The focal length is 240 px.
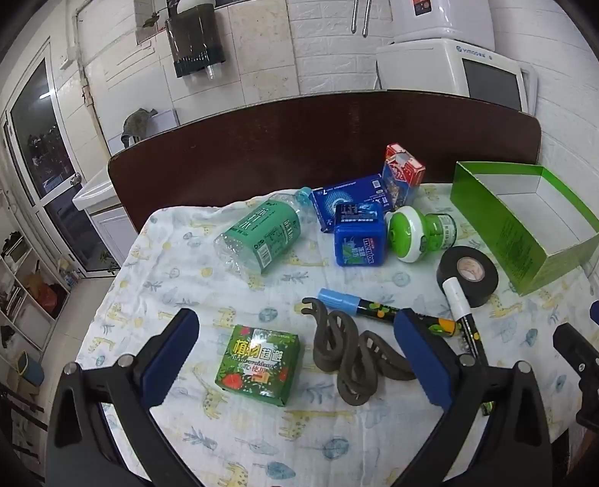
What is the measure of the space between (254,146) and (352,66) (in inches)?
23.22

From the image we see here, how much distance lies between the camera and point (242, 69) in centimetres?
59.7

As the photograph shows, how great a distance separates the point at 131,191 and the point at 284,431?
1.420 feet

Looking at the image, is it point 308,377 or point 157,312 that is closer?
point 308,377

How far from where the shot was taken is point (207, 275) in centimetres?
28.5

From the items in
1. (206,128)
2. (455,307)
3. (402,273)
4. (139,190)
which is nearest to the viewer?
(455,307)

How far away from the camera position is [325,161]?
31.4 cm

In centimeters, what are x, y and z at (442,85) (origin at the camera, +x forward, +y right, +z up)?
(28.1, 25.1, 27.7)

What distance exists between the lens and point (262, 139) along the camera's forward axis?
0.968 feet

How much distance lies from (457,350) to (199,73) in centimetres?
92.9

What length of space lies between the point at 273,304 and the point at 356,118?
0.254 m

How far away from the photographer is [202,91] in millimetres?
633

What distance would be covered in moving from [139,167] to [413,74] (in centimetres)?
58.0

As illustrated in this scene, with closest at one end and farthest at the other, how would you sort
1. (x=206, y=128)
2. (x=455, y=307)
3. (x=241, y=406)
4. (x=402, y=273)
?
(x=241, y=406) → (x=455, y=307) → (x=402, y=273) → (x=206, y=128)

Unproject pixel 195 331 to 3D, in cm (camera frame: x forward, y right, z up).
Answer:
(9.8, -4.9, -4.2)

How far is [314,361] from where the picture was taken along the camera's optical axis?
181 mm

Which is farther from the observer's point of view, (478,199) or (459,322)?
(478,199)

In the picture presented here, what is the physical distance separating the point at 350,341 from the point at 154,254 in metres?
0.331

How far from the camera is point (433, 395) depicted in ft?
0.200

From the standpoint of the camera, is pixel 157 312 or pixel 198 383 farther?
pixel 157 312

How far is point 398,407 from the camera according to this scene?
5.45 inches

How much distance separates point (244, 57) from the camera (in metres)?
0.569

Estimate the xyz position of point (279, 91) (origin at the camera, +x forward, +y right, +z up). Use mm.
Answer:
(660, -65, 508)
